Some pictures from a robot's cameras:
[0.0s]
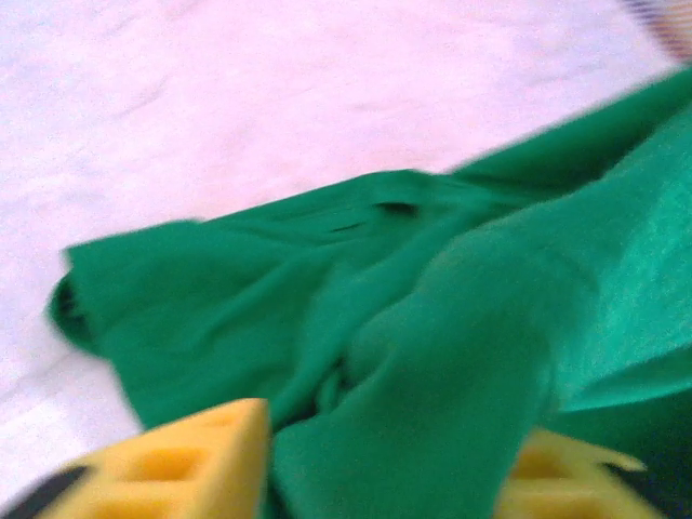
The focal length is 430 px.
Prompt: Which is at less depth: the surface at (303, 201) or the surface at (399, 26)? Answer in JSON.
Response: {"estimate": "surface at (303, 201)"}

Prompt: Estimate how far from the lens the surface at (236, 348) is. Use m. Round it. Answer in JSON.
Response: {"estimate_m": 0.26}

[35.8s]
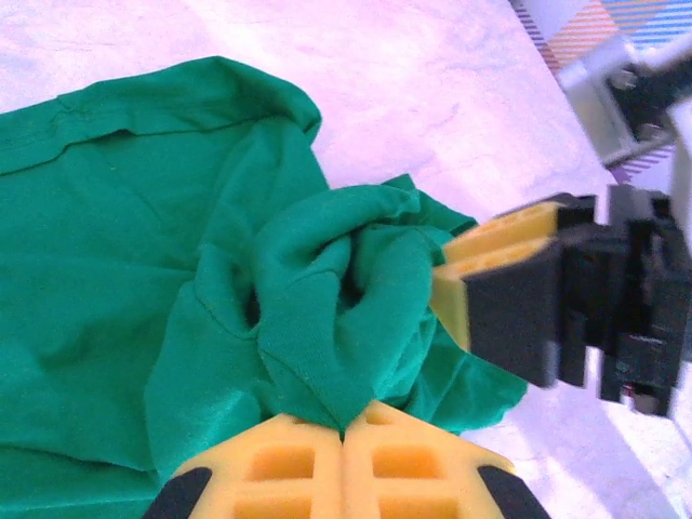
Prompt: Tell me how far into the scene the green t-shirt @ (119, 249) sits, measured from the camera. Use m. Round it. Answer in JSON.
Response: {"estimate_m": 0.24}

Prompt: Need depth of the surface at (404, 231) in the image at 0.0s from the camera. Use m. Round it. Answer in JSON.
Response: {"estimate_m": 0.32}

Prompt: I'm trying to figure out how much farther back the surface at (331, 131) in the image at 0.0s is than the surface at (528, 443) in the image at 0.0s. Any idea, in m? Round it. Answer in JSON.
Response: {"estimate_m": 0.29}

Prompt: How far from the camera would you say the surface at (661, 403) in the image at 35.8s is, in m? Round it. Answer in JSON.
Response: {"estimate_m": 0.14}

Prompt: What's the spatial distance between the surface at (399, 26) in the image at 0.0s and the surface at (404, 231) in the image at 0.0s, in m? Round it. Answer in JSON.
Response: {"estimate_m": 0.25}

